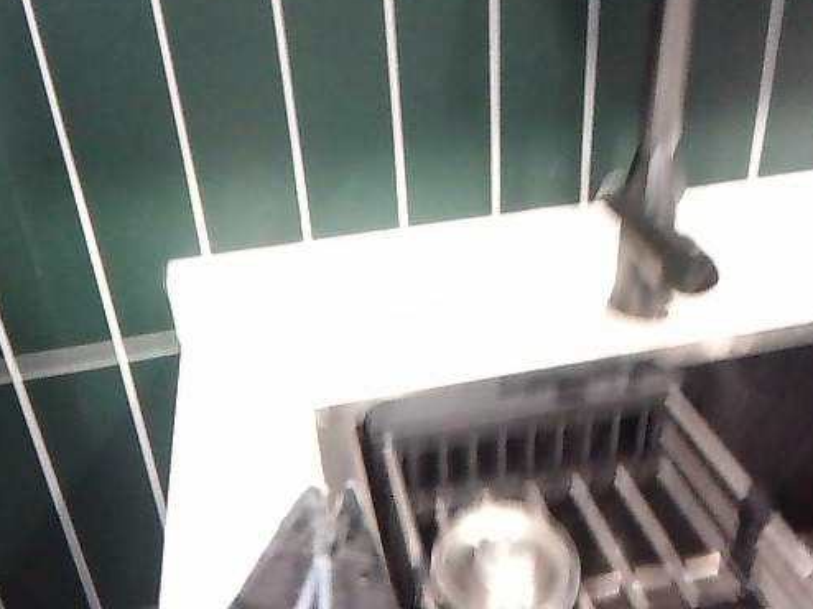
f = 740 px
Question: Side of the round metal drain seen at (507,562) with respect to the end effector: left or right?
Answer: Right.

Question: Estimate depth: the round metal drain seen at (507,562).
Answer: 437 mm.

